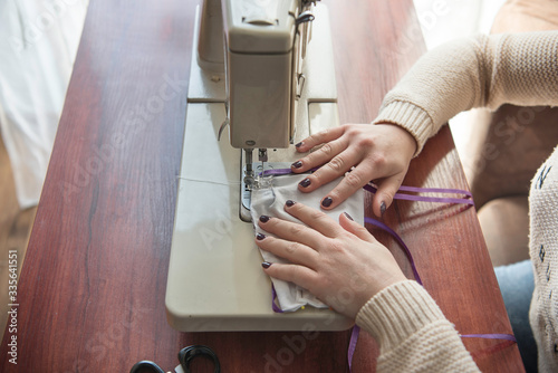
* **range to the white fabric @ (277, 210):** 798 mm
* **point (550, 126) distance from lens:** 1138 mm
* **distance from point (213, 82) to the white fabric @ (277, 210):** 210 mm
* **true distance point (550, 126) to point (298, 232):** 547 mm
* **camera distance point (88, 174) minus point (298, 232):** 118 mm
